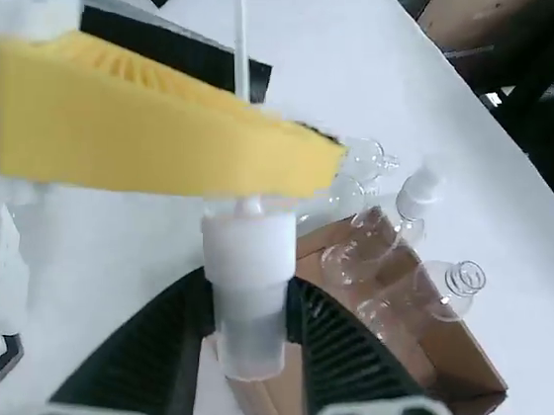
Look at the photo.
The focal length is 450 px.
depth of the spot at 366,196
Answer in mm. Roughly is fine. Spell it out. Four hundred twelve millimetres
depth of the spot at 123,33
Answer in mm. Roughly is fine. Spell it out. One hundred thirty-five millimetres
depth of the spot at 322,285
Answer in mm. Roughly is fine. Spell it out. Three hundred fifty-three millimetres
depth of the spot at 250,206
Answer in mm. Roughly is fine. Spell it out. One hundred sixteen millimetres
